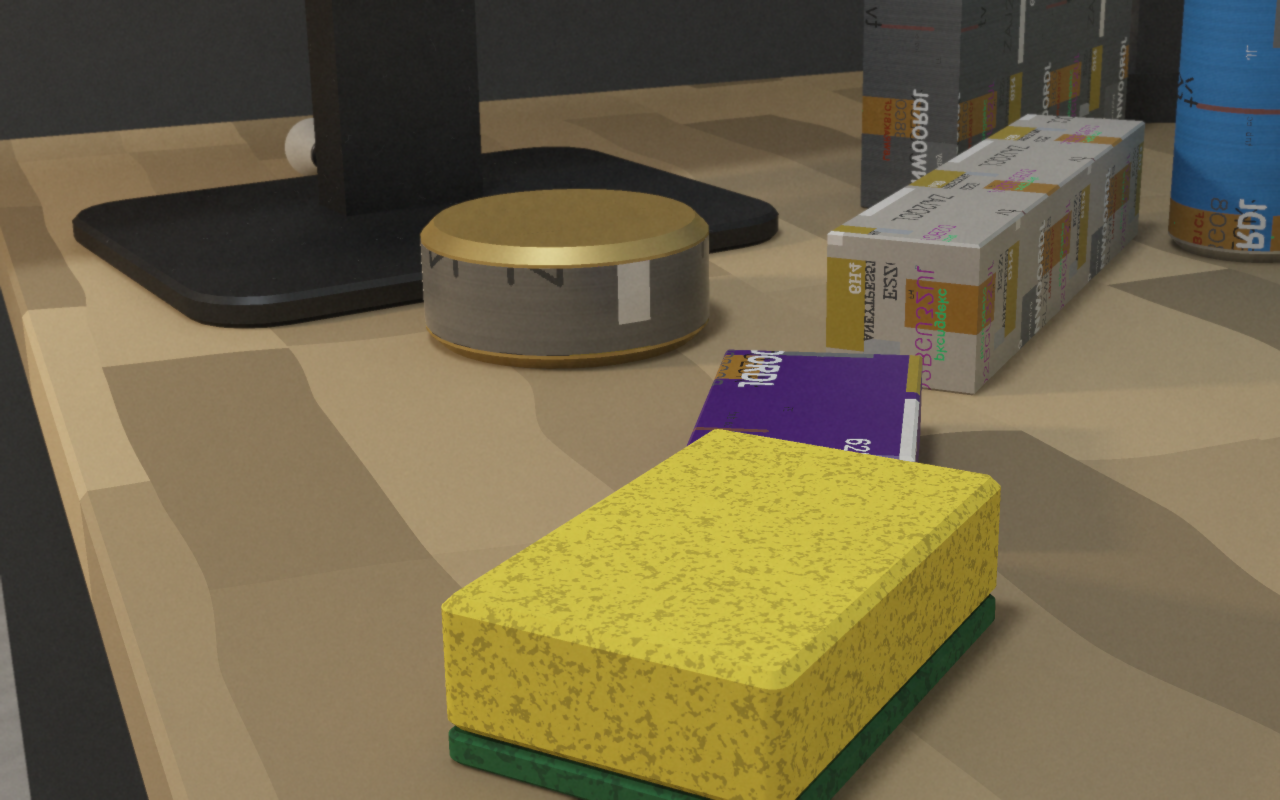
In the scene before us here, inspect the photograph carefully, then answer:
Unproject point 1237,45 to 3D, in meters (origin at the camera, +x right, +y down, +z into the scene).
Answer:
(0.192, -0.114, 0.604)

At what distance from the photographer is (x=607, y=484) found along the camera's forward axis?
17.33 inches

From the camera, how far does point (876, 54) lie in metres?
0.69

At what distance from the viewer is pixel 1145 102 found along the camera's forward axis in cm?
87.2

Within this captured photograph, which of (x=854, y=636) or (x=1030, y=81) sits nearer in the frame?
(x=854, y=636)

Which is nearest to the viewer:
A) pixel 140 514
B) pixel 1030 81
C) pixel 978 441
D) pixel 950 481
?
pixel 950 481

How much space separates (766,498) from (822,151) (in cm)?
49.7

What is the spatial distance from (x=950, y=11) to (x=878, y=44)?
31 millimetres

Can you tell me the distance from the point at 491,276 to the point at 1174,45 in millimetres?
467

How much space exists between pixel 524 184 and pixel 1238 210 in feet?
0.86

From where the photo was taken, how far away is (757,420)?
41.7cm

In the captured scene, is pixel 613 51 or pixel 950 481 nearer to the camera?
pixel 950 481

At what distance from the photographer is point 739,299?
59.4 centimetres

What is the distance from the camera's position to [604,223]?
0.54 m

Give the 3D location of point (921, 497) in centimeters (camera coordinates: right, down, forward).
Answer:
(5.2, 1.8, 34.6)

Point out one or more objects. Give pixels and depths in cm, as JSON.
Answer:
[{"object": "monitor", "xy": [368, 182], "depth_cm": 67.3}, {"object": "sponge", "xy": [723, 624], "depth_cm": 29.6}]

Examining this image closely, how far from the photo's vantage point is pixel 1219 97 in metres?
0.61

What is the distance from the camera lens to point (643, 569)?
1.039 feet
